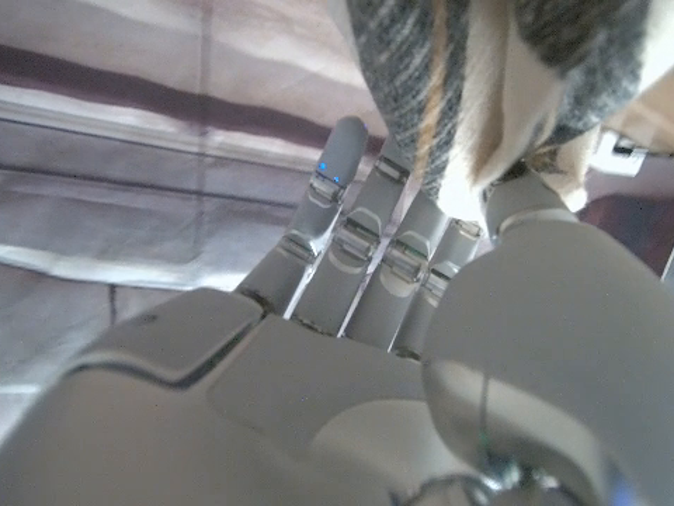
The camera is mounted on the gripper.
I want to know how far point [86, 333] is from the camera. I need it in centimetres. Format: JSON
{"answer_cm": 45.4}
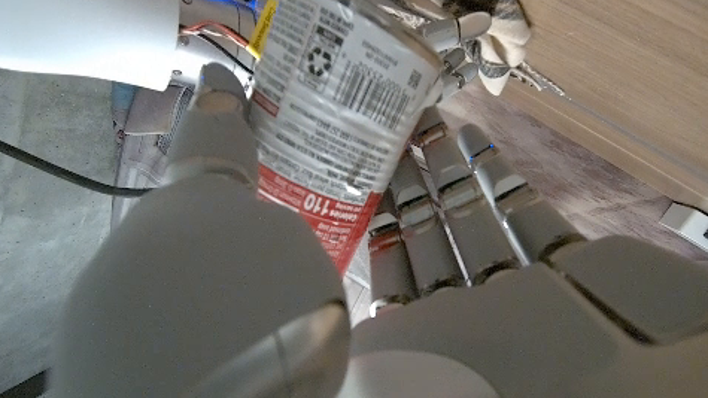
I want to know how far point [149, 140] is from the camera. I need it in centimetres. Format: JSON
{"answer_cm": 102.3}
